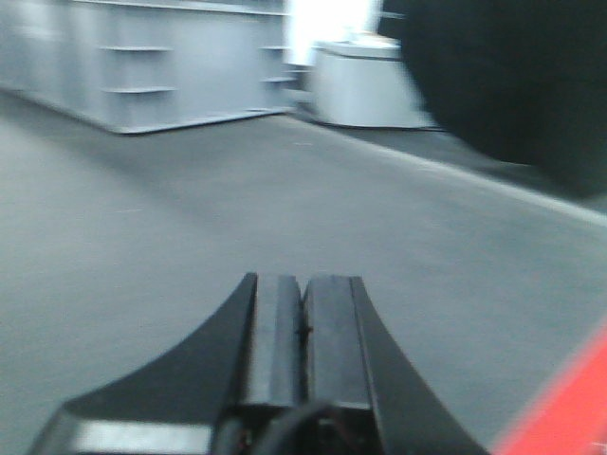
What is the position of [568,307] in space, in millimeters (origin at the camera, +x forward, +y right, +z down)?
(389, 227, 83)

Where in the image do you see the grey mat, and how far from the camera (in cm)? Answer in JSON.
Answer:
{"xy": [190, 209], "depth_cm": 50.9}

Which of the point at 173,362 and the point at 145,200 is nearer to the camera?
the point at 173,362

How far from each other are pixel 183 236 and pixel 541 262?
34.6 cm

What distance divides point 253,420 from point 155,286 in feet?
0.988

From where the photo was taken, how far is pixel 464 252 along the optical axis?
0.465 metres

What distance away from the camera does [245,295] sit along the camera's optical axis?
10.1 cm

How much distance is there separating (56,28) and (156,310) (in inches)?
24.64

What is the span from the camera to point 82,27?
69.9cm

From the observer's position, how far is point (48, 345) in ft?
0.970

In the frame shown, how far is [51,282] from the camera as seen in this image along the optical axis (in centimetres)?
36.4

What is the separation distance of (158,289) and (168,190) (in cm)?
22.7

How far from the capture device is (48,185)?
1.797 ft

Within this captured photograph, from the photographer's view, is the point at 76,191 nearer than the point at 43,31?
Yes

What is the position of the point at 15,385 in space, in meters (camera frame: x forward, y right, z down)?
(0.263, -0.155, 0.100)

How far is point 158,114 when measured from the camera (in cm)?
79.6

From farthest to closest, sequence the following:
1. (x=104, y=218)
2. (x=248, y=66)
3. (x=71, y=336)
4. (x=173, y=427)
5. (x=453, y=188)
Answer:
(x=248, y=66)
(x=453, y=188)
(x=104, y=218)
(x=71, y=336)
(x=173, y=427)

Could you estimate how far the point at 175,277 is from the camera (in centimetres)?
37.0
